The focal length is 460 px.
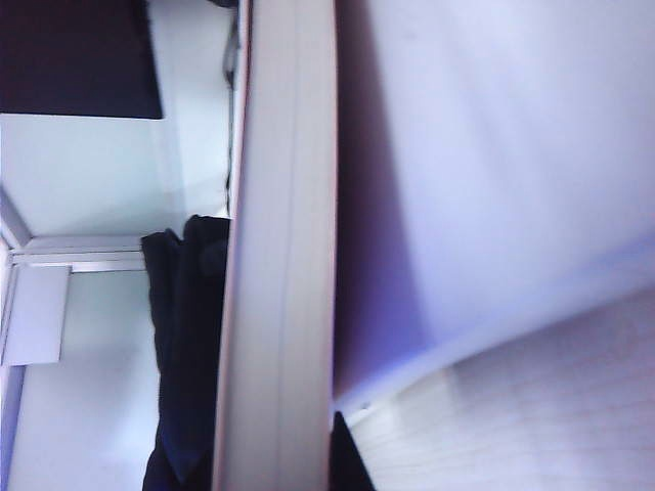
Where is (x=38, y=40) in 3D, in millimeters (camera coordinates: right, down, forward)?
(-252, -174, 397)

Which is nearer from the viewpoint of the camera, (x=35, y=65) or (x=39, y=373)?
(x=35, y=65)

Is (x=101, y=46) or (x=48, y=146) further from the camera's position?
(x=48, y=146)

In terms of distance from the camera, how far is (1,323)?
741 mm

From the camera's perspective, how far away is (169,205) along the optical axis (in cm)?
79.2

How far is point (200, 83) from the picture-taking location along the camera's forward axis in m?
0.554

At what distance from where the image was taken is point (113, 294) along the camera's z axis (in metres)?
0.813

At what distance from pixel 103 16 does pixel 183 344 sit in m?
0.276

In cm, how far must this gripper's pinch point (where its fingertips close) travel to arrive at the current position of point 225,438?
1.9

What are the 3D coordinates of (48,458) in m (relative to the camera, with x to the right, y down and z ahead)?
(-0.430, 0.325, 0.703)

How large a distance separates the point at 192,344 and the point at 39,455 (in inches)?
22.04

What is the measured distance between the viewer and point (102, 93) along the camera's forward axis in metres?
0.455

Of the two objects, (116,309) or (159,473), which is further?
(116,309)

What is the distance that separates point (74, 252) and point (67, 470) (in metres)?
0.350

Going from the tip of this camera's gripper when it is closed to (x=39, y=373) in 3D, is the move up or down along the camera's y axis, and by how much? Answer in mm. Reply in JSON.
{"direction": "down", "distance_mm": 169}

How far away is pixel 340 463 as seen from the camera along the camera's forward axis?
0.269ft

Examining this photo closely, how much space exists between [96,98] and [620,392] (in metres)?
0.492

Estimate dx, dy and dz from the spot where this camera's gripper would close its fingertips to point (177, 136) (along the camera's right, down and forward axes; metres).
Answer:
(-0.201, -0.182, 0.534)

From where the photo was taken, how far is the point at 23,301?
2.522 ft

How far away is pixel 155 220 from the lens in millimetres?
836

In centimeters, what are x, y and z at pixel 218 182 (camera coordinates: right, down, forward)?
(-17.9, -9.6, 72.7)

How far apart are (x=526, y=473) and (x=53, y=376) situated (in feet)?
2.600

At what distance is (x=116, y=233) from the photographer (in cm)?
84.4

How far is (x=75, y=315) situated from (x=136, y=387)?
162 mm
